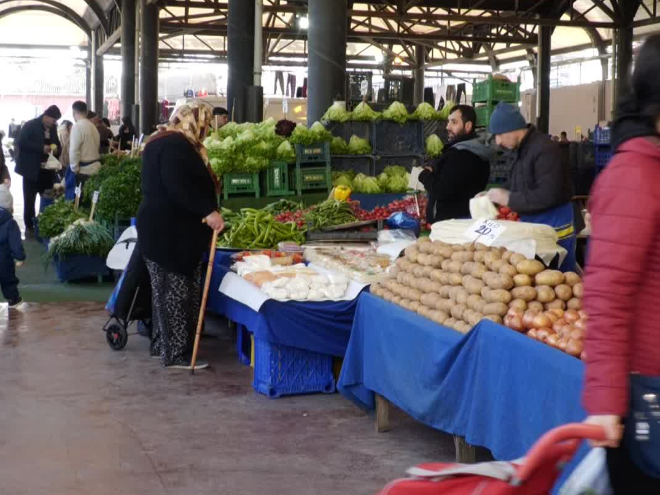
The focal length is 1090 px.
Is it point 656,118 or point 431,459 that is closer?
point 656,118

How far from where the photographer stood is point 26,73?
56360mm

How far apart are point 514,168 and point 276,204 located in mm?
2583

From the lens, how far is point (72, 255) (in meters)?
10.3

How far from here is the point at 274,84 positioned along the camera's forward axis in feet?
140

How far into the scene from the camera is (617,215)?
7.09 ft

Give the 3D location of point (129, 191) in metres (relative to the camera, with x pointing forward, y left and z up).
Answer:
(9.86, 1.78, 0.50)

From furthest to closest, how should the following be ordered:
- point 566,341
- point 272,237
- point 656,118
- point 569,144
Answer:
1. point 569,144
2. point 272,237
3. point 566,341
4. point 656,118

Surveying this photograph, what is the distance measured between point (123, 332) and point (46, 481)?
9.23 feet

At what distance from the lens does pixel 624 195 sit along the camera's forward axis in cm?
216

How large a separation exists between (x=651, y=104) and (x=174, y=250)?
4.55 meters

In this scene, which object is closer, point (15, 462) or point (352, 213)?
point (15, 462)

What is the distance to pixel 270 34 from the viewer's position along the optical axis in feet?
95.4

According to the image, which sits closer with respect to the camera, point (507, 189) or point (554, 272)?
point (554, 272)

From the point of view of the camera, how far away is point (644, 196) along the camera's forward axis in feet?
7.04

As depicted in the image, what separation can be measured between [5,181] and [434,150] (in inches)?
149

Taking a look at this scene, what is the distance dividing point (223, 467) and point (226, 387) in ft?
5.02

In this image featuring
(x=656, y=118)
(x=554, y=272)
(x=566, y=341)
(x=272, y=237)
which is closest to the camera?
(x=656, y=118)

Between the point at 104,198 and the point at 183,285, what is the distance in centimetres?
368

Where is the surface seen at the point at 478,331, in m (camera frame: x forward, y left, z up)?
(4.29, -0.58, -0.33)

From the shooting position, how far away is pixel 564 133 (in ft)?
68.7

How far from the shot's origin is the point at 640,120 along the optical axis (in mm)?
2230

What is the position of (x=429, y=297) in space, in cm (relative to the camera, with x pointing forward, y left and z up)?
(486, -44, -22)
